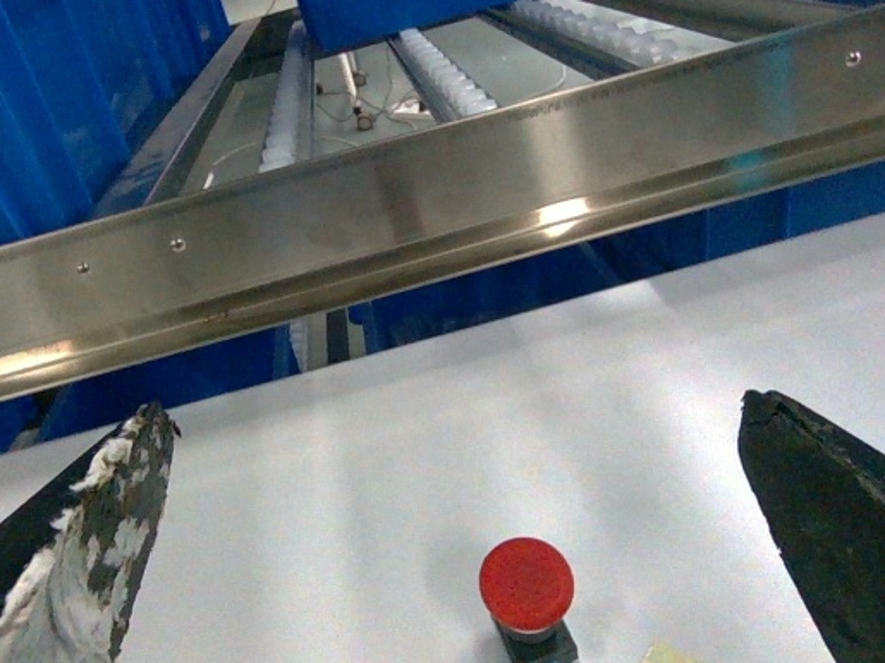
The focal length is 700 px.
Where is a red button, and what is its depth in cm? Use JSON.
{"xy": [526, 590], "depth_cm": 27.7}
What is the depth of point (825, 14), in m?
0.454
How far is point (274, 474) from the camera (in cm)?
44.6
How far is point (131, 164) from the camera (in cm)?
49.6
